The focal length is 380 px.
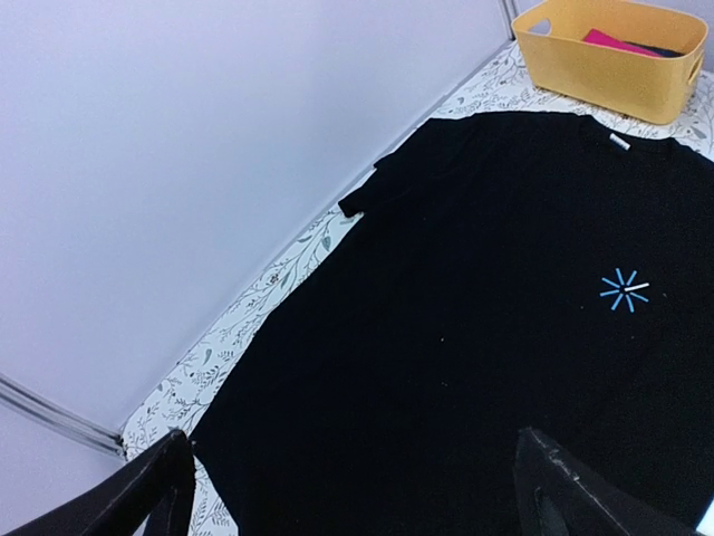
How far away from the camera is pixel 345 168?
2.006 feet

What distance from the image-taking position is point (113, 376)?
1.602 ft

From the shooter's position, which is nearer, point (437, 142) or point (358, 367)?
point (358, 367)

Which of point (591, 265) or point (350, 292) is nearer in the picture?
point (591, 265)

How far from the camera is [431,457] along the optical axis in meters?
0.307

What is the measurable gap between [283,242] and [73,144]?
1.132 feet

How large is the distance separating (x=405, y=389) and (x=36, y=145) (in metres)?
0.500

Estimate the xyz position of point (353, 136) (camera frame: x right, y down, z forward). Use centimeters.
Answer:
(-0.1, -20.5, 59.7)

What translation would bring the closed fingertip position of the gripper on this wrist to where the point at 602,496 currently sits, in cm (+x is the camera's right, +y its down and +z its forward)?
(5.0, -0.5, -3.9)

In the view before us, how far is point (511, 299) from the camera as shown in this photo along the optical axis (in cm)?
36.6

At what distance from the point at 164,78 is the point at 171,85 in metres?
0.013

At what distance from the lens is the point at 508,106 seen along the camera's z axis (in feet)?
1.852

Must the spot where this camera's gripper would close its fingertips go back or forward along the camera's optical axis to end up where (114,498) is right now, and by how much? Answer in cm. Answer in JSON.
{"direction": "back", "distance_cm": 3.8}

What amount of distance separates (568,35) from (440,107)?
30.4 centimetres

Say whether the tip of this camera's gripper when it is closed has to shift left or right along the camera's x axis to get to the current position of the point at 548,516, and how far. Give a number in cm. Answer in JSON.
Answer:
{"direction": "right", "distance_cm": 5.0}

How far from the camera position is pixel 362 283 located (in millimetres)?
468

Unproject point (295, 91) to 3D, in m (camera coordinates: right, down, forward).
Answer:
(-0.084, -0.247, 0.505)

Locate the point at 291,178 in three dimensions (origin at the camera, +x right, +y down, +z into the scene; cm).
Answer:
(-9.4, -12.8, 56.0)

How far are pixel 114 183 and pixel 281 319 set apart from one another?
0.282 m

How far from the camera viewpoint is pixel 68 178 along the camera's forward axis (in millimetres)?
364

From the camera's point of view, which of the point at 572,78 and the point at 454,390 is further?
the point at 572,78

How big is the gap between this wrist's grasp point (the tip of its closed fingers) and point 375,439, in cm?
27.4

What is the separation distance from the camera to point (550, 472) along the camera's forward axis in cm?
7.2

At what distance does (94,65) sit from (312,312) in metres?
0.412

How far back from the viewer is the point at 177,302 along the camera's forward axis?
51.9 centimetres

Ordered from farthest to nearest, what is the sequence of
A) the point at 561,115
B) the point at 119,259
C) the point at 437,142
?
the point at 437,142
the point at 561,115
the point at 119,259

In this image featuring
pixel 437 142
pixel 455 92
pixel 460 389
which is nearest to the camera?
pixel 460 389
